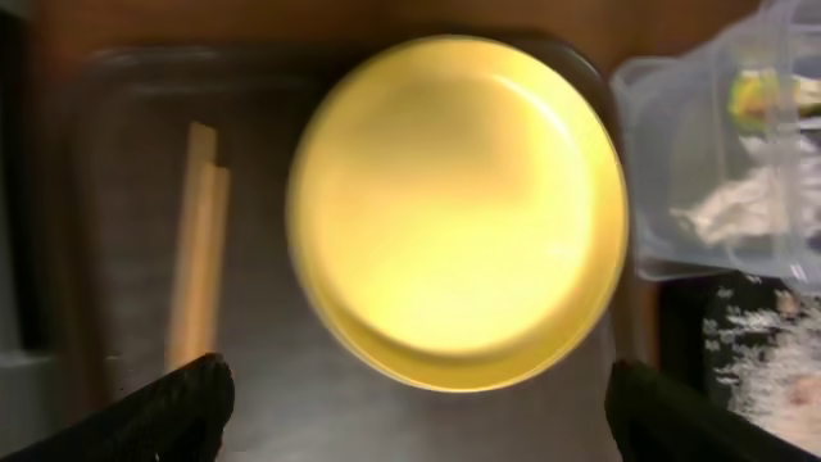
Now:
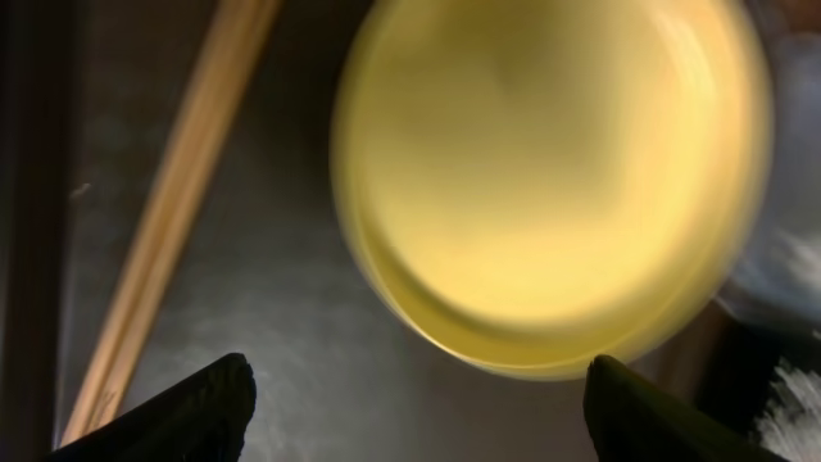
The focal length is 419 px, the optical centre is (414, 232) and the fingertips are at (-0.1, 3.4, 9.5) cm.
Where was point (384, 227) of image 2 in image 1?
[347, 301]
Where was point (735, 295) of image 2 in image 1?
[647, 262]
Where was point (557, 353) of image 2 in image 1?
[529, 361]
